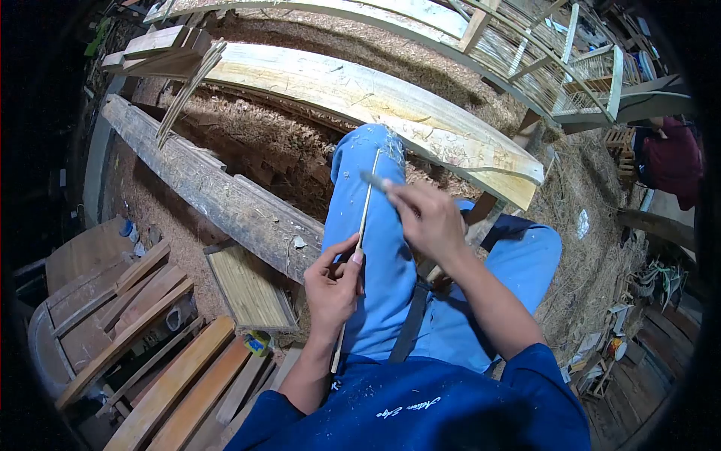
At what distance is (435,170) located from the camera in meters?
0.833

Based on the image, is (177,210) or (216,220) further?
(177,210)

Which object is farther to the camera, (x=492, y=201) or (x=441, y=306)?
(x=492, y=201)

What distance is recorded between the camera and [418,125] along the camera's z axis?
389 mm

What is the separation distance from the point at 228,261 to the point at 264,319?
0.279m

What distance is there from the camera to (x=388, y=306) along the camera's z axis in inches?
13.71

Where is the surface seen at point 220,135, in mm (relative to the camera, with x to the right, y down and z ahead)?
(-665, -437, 871)

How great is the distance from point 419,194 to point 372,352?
0.260 meters

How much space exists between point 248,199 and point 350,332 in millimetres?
372

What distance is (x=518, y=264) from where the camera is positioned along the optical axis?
0.425m

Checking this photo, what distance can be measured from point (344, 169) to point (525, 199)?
37.2 cm

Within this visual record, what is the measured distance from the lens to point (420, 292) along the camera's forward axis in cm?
38.4

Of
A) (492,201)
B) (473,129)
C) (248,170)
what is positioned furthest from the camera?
(248,170)

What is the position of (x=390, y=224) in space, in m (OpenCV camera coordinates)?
(0.044, -0.006, 0.346)

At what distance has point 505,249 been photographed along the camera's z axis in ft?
1.623

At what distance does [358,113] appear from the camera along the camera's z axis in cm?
40.6

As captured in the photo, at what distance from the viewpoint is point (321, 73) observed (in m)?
0.395

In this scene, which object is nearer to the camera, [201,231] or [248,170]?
[248,170]

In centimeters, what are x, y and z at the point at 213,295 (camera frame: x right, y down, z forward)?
(-92.4, 41.7, 117.9)

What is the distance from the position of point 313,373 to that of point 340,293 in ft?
0.472

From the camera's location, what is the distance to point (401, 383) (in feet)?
0.810

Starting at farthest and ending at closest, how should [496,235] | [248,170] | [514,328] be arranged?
1. [248,170]
2. [496,235]
3. [514,328]

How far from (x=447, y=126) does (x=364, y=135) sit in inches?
6.65
